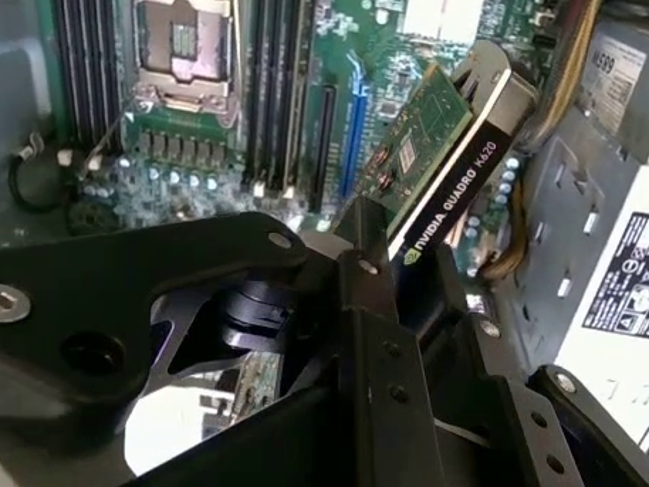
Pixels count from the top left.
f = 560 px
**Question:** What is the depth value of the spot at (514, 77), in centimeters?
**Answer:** 12.2 cm

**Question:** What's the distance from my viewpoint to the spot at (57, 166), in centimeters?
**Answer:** 41.8 cm

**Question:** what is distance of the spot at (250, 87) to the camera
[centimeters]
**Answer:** 37.5 cm

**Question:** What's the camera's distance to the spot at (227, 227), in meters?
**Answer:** 0.106 m

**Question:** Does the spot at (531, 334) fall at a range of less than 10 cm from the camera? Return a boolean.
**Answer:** false

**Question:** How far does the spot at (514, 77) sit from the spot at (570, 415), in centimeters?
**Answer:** 7.3 cm

